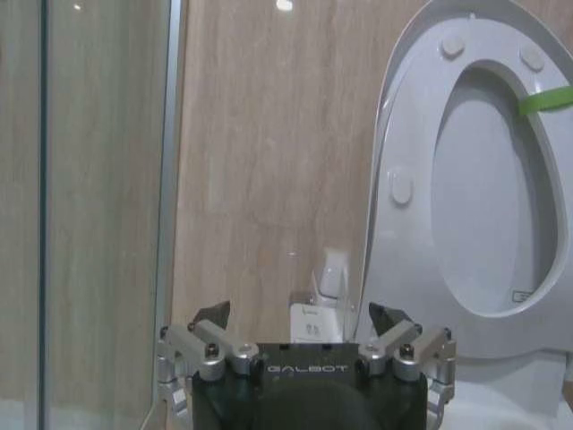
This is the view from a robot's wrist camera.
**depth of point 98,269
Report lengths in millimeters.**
538 mm.

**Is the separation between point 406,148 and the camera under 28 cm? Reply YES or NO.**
NO.

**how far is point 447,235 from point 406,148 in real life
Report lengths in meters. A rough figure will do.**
0.15 m.

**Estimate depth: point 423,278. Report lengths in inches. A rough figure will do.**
17 in.

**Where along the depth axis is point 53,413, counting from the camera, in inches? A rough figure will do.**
18 in.

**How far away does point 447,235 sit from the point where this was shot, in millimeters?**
495 mm.

